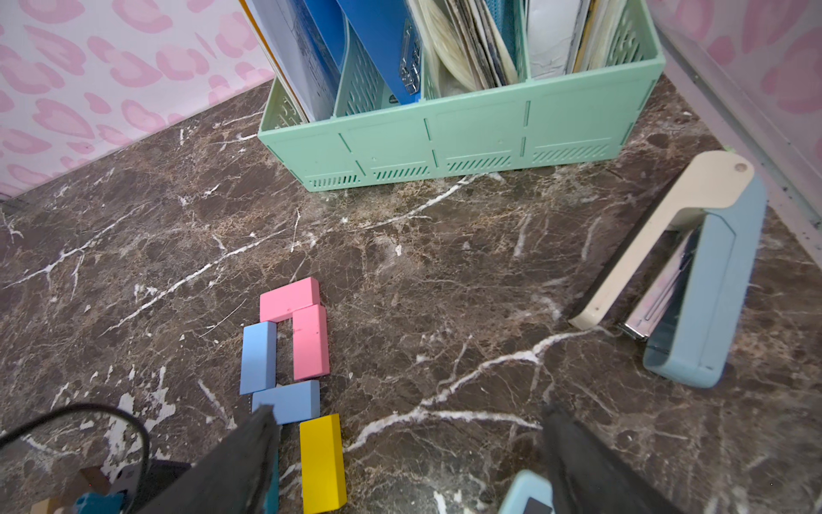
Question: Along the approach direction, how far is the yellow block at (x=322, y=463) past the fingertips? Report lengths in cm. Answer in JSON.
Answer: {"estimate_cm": 7.5}

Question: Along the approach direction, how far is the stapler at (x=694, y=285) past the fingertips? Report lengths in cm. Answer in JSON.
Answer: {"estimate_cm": 9.8}

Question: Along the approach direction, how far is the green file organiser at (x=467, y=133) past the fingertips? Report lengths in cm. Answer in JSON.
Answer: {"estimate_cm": 20.8}

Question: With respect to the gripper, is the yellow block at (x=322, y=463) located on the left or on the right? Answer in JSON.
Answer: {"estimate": "left"}

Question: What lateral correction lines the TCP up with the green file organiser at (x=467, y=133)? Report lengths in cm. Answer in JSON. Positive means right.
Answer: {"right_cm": 5.0}

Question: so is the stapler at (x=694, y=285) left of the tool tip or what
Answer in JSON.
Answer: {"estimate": false}

